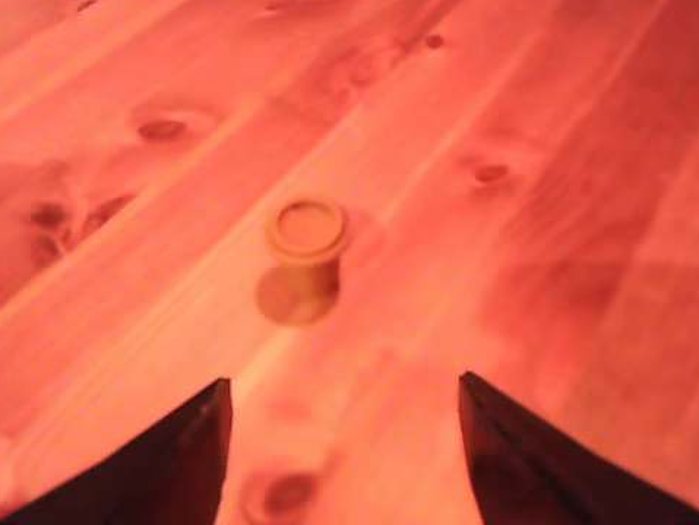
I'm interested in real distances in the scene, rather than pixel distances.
Between the spot at column 651, row 85 and the spot at column 645, row 21, what's the distance?
6 cm
How far from the camera would you say the spot at column 651, row 85 is?
32 cm
Pick the farther one: the spot at column 184, row 37 or the spot at column 496, row 117.
the spot at column 184, row 37
Which has the larger depth value, the spot at column 645, row 21 or the spot at column 24, row 177?
the spot at column 645, row 21
Give me the range from the camera to the spot at column 595, row 94.
32 cm
How far off is the spot at column 282, row 353 from whoever took this picture?
23 cm
how far is it the spot at column 496, row 117 to the spot at column 24, row 177
22 cm
